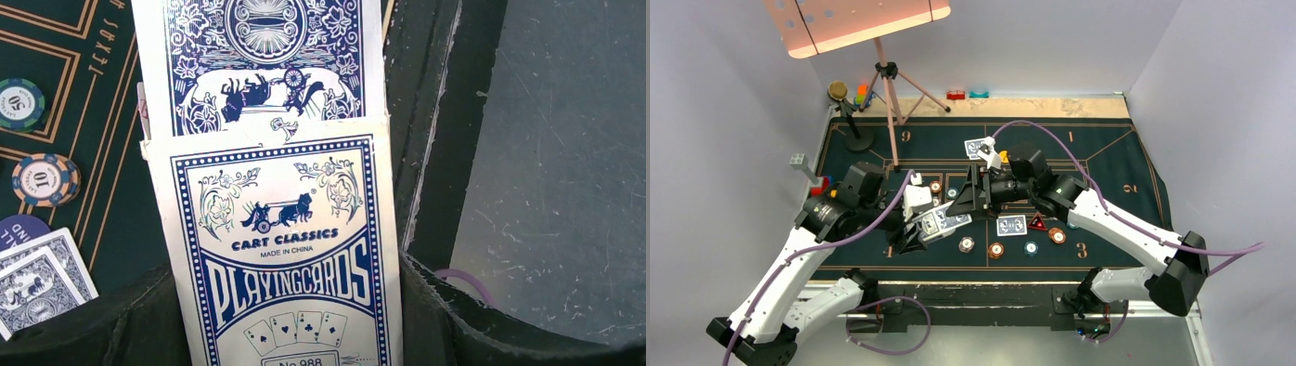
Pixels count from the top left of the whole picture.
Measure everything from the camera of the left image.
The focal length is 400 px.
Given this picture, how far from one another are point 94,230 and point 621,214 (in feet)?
1.671

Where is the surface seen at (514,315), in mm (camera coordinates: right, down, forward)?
(186, 129, 386)

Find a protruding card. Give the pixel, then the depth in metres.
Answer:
(261,45), 0.103 metres

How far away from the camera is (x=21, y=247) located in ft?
1.013

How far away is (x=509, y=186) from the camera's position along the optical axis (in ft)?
1.290

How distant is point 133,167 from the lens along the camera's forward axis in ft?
1.091

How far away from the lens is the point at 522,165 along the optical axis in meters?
0.397

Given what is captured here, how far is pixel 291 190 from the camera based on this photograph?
10.8 cm

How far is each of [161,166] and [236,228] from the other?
2.6cm

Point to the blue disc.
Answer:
(15, 235)

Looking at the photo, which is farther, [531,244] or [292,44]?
[531,244]

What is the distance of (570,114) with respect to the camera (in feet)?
1.349

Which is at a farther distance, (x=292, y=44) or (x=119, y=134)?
(x=119, y=134)

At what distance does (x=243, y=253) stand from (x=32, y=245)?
29.2cm

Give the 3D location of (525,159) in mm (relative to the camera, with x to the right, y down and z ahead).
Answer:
(201, -23, 398)

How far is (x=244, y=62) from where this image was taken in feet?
0.339

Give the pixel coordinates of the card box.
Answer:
[275,277]

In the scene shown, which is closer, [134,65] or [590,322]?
[134,65]

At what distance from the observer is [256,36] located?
0.103 m

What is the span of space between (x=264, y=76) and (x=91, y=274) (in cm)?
29.7
